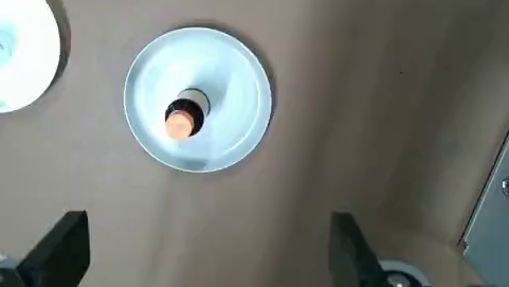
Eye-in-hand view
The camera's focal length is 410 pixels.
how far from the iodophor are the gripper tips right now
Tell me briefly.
Distance from the fingertips to the iodophor: 28.6cm.

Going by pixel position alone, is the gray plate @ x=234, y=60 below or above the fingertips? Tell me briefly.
The gray plate @ x=234, y=60 appears above the fingertips in the image.

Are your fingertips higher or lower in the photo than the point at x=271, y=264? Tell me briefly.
The fingertips are higher in the photo.

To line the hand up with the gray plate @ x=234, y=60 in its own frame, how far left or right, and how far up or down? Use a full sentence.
Move 0.3cm to the right and 3.7cm up.

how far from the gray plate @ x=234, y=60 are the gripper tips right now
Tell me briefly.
Distance from the fingertips to the gray plate: 36.5cm.

